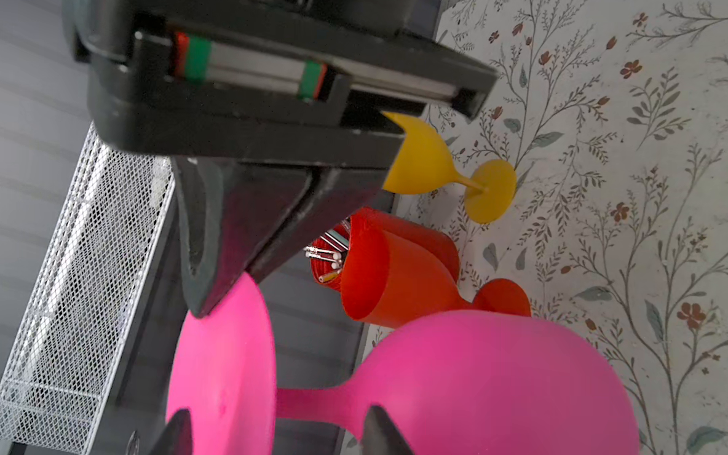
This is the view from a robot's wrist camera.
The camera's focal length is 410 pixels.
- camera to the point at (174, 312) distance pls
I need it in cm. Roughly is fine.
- 57 centimetres.
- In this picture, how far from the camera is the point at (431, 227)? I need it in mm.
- 610 millimetres.
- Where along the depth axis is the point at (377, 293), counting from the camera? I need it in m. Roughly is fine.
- 0.44 metres.
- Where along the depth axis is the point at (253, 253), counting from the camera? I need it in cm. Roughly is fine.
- 11 centimetres.
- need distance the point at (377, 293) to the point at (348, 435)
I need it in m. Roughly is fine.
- 0.31 metres.
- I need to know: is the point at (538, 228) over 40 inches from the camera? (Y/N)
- N.
